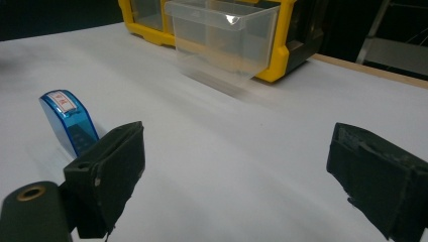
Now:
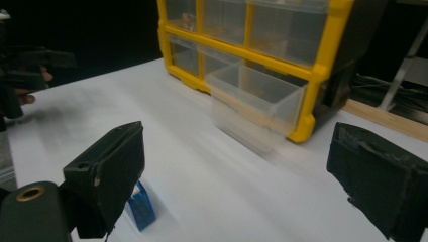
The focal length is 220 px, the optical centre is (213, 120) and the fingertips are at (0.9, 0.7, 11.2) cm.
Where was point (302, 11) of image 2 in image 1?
out of view
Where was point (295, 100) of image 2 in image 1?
[267, 30]
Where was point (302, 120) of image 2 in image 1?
[275, 52]
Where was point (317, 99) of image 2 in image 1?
[290, 30]
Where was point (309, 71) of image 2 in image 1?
out of view
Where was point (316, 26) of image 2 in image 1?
out of view
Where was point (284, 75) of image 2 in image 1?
[254, 3]
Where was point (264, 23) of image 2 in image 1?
out of view
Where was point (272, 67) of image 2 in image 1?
out of view
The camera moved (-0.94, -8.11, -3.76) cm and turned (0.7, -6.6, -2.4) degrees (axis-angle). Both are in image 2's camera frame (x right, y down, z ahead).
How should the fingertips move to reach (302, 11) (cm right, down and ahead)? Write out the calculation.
Same point in image 1: out of view, so can't triangulate
Depth by eye ≈ 25.4 cm
Right of the camera = (x − centre x) × depth / focal length = (302 − 213) × 25.4 / 220 = 10.3 cm
Down from the camera = (y − centre y) × depth / focal length = (11 − 120) × 25.4 / 220 = -12.6 cm
Offset = (right, down, depth) − fingertips = (10.3, -12.6, 25.4) − (0.9, 0.7, 11.2) = (9.4, -13.3, 14.2) cm
Would closing now pinch that exact spot? no
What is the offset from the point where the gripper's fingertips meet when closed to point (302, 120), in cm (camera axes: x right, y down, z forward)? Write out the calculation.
Same point in image 1: (275, 52)
Lens distortion: small
Corrected for the turn = (275, 52) rotated by (-0.7, 6.6, 2.4) degrees = (306, 55)
Disparity in y = 55 − 120 = -65 px
Pixels from centre = 55 − 120 = -65 px
Depth = (focal length × move down − pixels from centre × move ahead) / disparity = (220 × (-8.11) − (-65) × (-3.76)) / (-65) = (-1784.2 − 244.4) / (-65) = -2028.6 / (-65) = 31.2 cm
Right of the camera = (x − centre x) × depth / focal length = (302 − 213) × 31.2 / 220 = 12.6 cm
Down from the camera = (y − centre y) × depth / focal length = (120 − 120) × 31.2 / 220 = 0.0 cm
Offset = (right, down, depth) − fingertips = (12.6, 0.0, 31.2) − (0.9, 0.7, 11.2) = (11.7, -0.7, 20.0) cm
Would closing now pinch that exact spot? no
